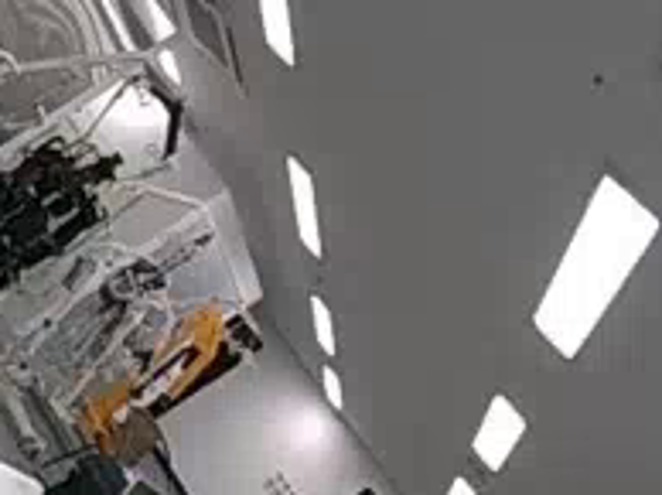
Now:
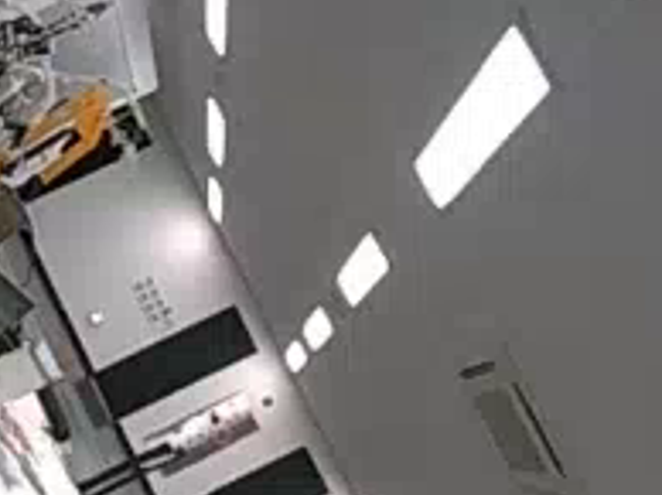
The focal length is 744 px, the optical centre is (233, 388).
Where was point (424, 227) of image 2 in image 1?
[556, 380]
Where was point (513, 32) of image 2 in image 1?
[607, 182]
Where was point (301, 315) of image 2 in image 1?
[441, 487]
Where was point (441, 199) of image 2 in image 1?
[568, 349]
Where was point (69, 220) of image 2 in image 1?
[196, 430]
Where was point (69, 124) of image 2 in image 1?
[188, 342]
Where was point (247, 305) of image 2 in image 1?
[381, 485]
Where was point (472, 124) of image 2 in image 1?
[585, 273]
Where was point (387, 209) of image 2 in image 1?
[511, 369]
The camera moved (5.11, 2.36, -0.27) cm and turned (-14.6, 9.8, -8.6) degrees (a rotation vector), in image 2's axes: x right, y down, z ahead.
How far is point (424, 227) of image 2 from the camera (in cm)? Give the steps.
Same point in image 1: (556, 380)
Lens distortion: small
Without the rotation = (556, 380) rotated by (14.6, -9.8, 8.6) degrees = (432, 231)
Disparity in x = 432 − 424 = 8 px, too small to triangulate
Depth ≈ 417.3 cm
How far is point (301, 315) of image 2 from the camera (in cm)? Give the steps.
Same point in image 1: (441, 487)
Lens distortion: small
Without the rotation = (441, 487) rotated by (14.6, -9.8, 8.6) degrees = (306, 316)
Disparity in x = 306 − 301 = 5 px, too small to triangulate
Depth ≈ 795.6 cm
